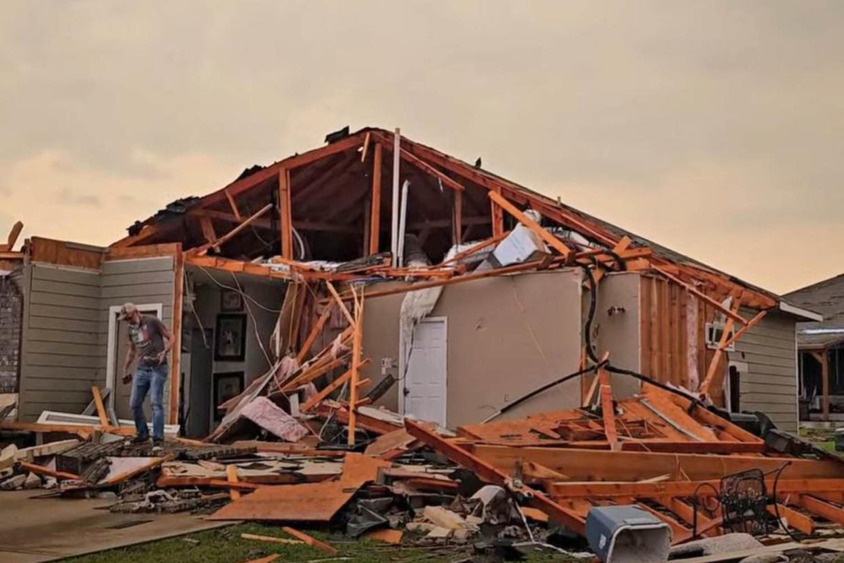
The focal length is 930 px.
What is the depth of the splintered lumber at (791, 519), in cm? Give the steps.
Edge pixels: (768, 508), (815, 528)
True size ≈ 41.2 cm
Apparent size = √((815 - 768)² + (528 - 508)²) = 51 px
Depth = focal length · true size / apparent size = 930 · 41.2 / 51 = 751.3 cm
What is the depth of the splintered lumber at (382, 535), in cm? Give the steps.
Edge pixels: (368, 533), (402, 540)
True size ≈ 25.3 cm
Apparent size = √((402 - 368)² + (540 - 533)²) = 35 px
Depth = focal length · true size / apparent size = 930 · 25.3 / 35 = 672.3 cm
